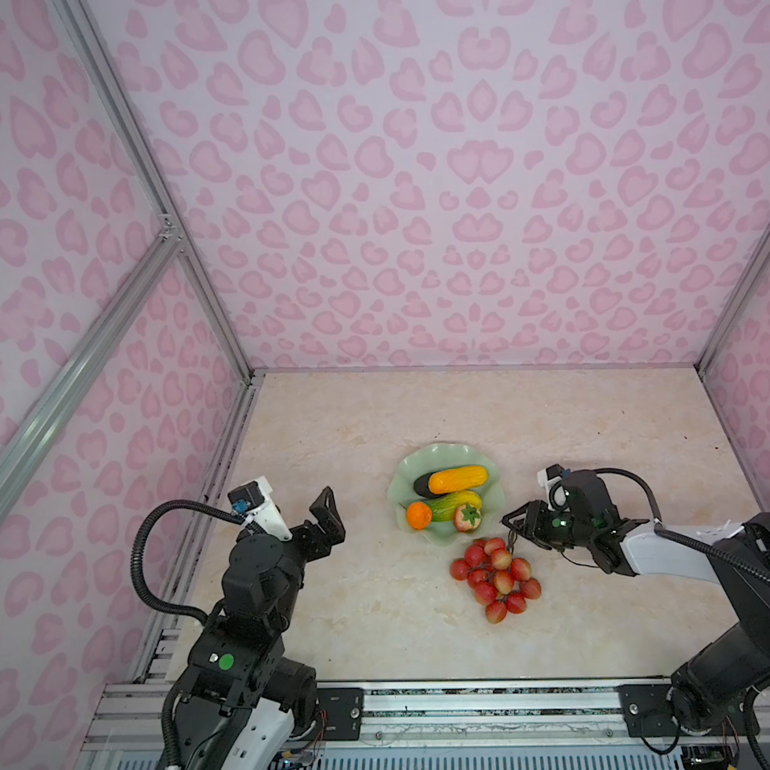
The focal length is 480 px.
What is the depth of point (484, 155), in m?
0.889
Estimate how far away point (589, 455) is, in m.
1.071
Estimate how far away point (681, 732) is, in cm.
71.4
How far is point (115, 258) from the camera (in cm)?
81.1
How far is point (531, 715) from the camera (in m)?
0.762
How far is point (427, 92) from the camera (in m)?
0.813
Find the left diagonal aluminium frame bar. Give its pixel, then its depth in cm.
(167, 244), 90.4 cm
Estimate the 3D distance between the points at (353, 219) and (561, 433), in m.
0.646
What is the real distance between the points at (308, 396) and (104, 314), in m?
0.480
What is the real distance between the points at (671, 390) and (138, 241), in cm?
118.9
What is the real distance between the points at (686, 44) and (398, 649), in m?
1.087
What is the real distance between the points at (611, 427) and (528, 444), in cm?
20.6
